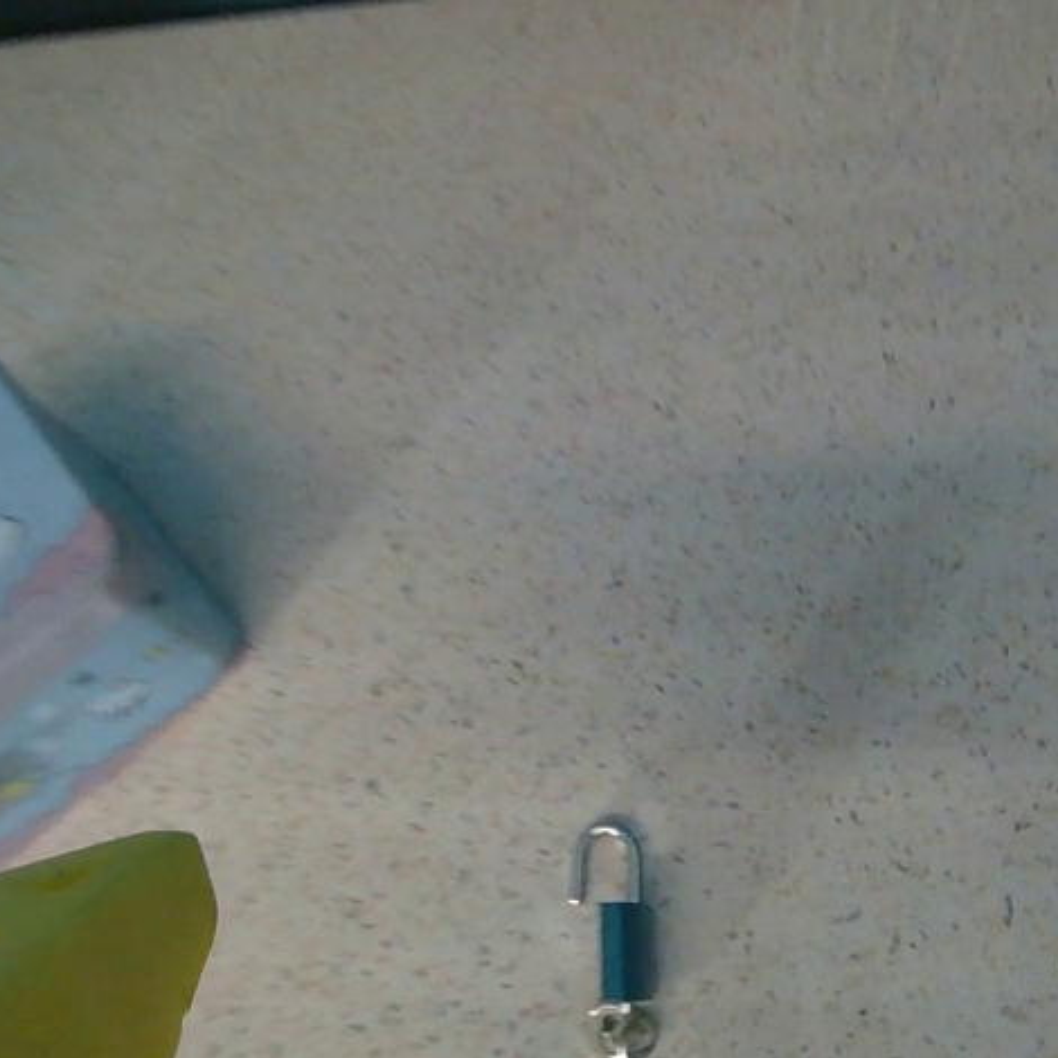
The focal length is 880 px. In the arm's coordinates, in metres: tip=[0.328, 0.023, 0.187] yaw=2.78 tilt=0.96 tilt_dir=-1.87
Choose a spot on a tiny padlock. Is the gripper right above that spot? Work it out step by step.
Tiny padlock: pixel (622, 942)
Going straight down, the gripper lands at: (706, 967)
Gap right in the image ≈ -0.021 m
Gap up in the image ≈ 0.006 m
Image right, in the arm's axes = (cos(yaw), sin(yaw)) = (cos(2.78), sin(2.78)) = (-0.935, 0.354)
Image up, in the arm's axes = (-sin(yaw), cos(yaw)) = (-0.354, -0.935)
Move = gap right × image right + gap up × image up = -0.021 × (-0.935, 0.354) + 0.006 × (-0.354, -0.935) = (0.018, -0.013) m
Goal = tip + move = (0.328, 0.023) + (0.018, -0.013) = (0.346, 0.010) m
Distance to move = √(0.018² + (-0.013)²) = 0.022 m
Lined up (within 0.02 m)? 0.022 ≥ 0.02, so no
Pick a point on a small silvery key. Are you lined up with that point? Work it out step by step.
Small silvery key: pixel (617, 1038)
Going straight down, the gripper lands at: (706, 967)
Gap right in the image ≈ -0.024 m
Gap up in the image ≈ -0.018 m
Image right, in the arm's axes = (cos(yaw), sin(yaw)) = (cos(2.78), sin(2.78)) = (-0.935, 0.354)
Image up, in the arm's axes = (-sin(yaw), cos(yaw)) = (-0.354, -0.935)
Move = gap right × image right + gap up × image up = -0.024 × (-0.935, 0.354) + (-0.018) × (-0.354, -0.935) = (0.029, 0.008) m
Goal = tip + move = (0.328, 0.023) + (0.029, 0.008) = (0.357, 0.031) m
Distance to move = √(0.029² + 0.008²) = 0.030 m
Lined up (within 0.02 m)? 0.030 ≥ 0.02, so no
